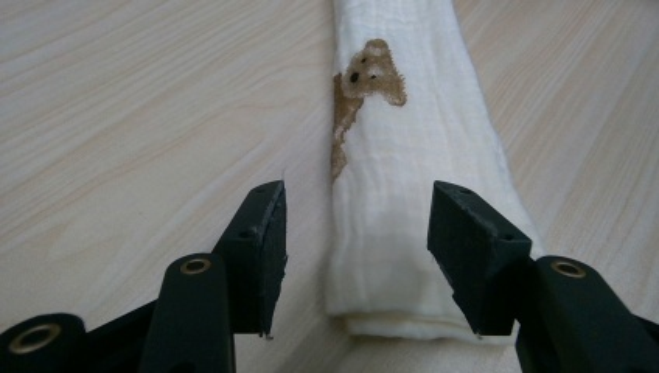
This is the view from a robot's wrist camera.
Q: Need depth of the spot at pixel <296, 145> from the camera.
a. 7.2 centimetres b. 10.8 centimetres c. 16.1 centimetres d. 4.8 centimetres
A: c
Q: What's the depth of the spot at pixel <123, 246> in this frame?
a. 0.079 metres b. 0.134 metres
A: b
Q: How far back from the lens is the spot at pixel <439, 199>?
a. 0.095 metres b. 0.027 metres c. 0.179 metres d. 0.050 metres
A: a
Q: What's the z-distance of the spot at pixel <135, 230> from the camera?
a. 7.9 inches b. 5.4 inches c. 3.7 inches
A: b
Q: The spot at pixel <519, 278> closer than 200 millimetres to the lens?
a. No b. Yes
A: b
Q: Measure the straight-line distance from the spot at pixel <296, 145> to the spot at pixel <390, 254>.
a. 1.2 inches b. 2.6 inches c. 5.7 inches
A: b
